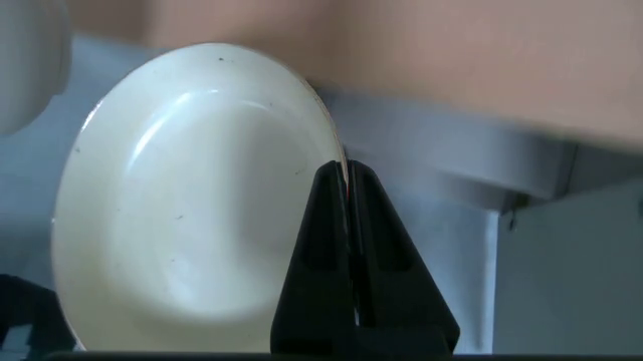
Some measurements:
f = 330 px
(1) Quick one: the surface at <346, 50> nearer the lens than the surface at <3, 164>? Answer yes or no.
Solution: Yes.
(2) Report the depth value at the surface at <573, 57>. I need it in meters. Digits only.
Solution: 0.226
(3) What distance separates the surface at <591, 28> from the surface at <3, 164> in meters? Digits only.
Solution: 0.709
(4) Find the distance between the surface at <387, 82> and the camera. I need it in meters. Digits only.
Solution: 0.251
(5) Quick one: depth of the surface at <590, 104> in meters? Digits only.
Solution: 0.217
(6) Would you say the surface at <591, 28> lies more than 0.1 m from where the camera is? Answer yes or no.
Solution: Yes.
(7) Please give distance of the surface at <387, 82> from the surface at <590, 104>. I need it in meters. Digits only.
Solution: 0.135
